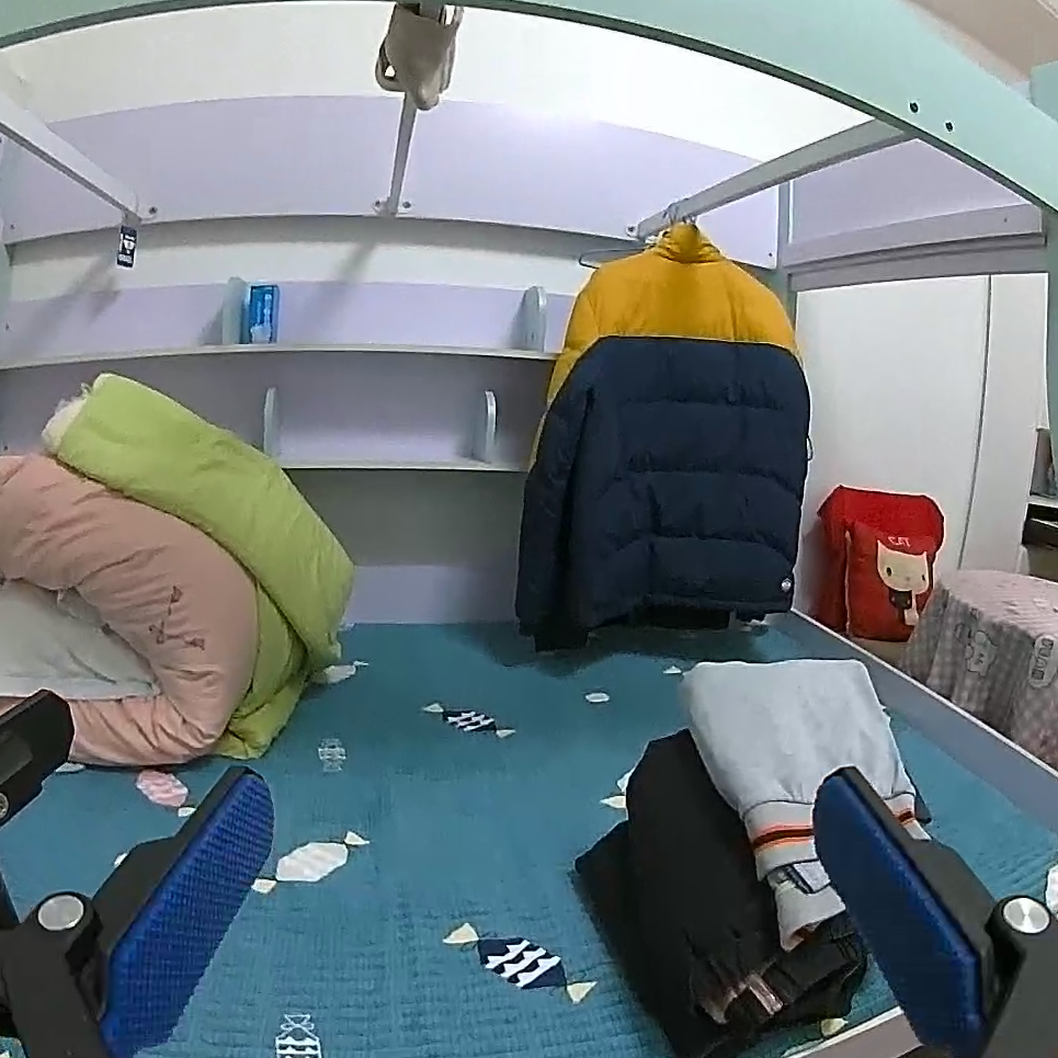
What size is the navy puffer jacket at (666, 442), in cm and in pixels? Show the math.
True span ≈ 52.2 cm
Edge pixels: (657, 608), (673, 339)
Span in the image = √((673 − 657)² + (608 − 339)²) = 269 px
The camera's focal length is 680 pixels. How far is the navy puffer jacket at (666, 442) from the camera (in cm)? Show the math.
Depth = focal length × true span / span in the image = 680 × 52.2 / 269 = 132.0 cm
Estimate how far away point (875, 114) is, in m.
0.544
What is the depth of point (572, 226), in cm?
134.2
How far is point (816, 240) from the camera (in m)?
1.277
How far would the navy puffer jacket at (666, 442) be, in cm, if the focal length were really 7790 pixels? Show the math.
Depth = focal length × true span / span in the image = 7790 × 52.2 / 269 = 1511.7 cm
